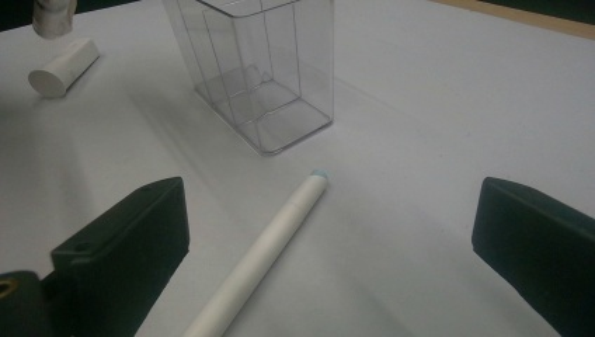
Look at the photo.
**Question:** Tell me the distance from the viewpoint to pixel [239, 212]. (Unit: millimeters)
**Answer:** It's 167 millimeters away.

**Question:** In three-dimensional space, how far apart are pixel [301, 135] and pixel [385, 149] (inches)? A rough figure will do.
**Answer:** The distance is about 2 inches.

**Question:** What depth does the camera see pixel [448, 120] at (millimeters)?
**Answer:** Pixel [448, 120] sits about 214 millimeters away.

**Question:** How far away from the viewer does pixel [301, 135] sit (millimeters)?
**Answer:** 205 millimeters.

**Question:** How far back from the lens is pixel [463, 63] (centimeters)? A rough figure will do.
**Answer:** Somewhere near 27 centimeters.

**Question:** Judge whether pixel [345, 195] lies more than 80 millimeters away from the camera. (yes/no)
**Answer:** yes

